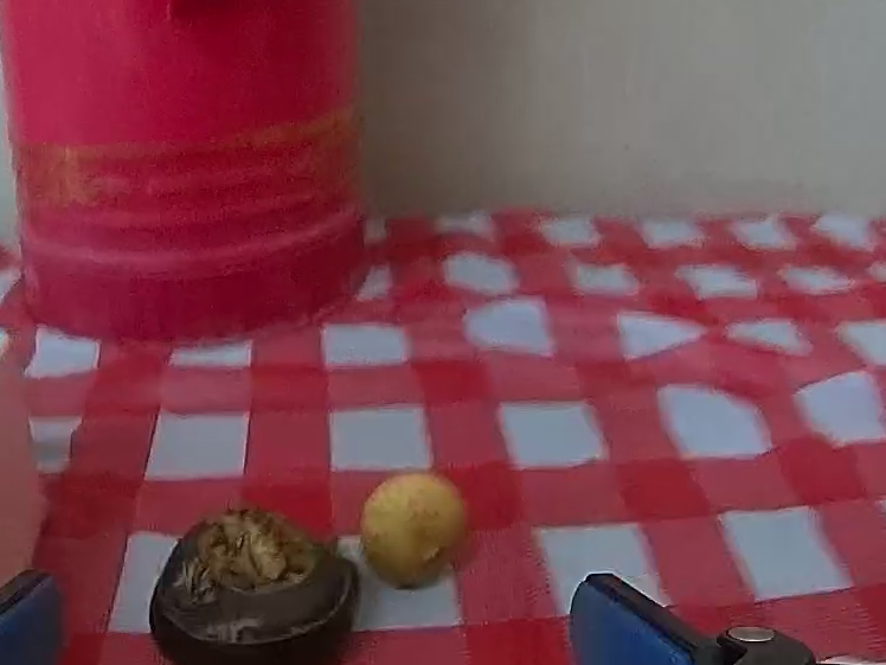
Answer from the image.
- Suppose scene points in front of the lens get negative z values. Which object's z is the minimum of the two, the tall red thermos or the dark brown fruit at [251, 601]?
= the tall red thermos
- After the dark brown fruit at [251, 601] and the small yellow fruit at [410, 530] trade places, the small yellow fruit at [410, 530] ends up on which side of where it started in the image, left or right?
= left
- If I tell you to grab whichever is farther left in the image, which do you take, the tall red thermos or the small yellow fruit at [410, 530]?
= the tall red thermos
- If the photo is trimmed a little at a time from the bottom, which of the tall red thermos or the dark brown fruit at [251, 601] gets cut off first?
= the dark brown fruit
